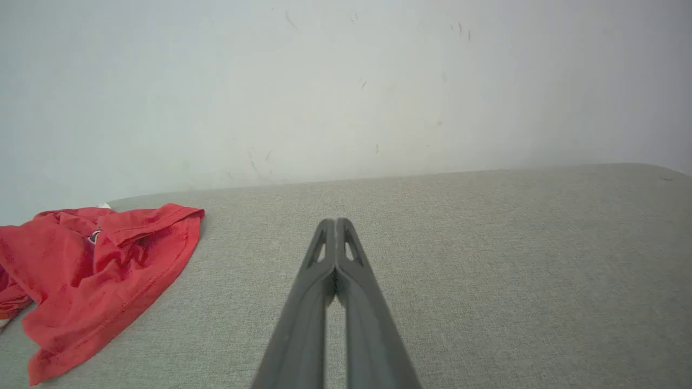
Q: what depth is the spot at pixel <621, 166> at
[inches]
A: About 18.2 inches.
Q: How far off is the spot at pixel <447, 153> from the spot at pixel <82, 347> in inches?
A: About 23.9 inches.
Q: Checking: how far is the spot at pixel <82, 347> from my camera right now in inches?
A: About 8.2 inches.
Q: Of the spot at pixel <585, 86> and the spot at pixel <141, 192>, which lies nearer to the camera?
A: The spot at pixel <585, 86>.
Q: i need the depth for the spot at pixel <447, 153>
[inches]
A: About 22.8 inches.
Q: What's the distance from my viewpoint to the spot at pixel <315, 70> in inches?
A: About 18.7 inches.
